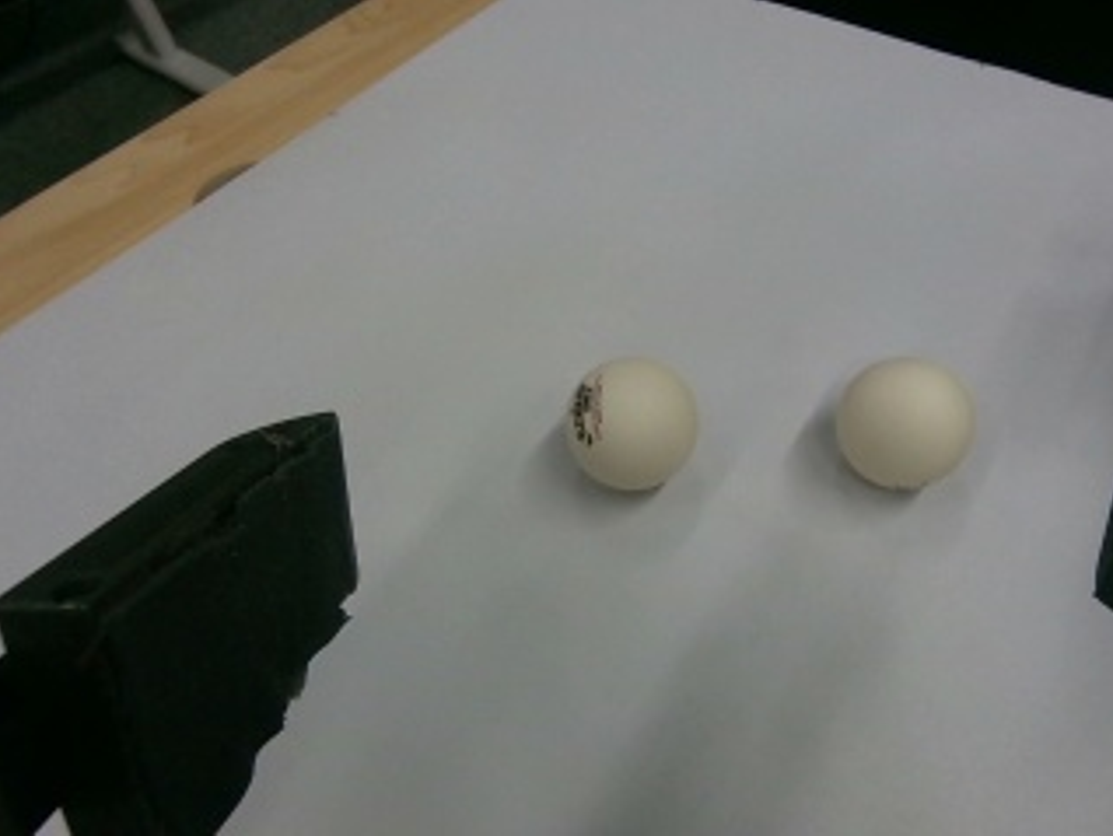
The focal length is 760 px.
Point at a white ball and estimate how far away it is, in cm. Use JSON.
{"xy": [631, 411], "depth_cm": 21.4}
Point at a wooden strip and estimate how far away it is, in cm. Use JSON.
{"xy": [57, 236], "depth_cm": 34.0}
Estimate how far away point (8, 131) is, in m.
1.430
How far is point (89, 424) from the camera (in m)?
0.255
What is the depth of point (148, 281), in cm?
29.4
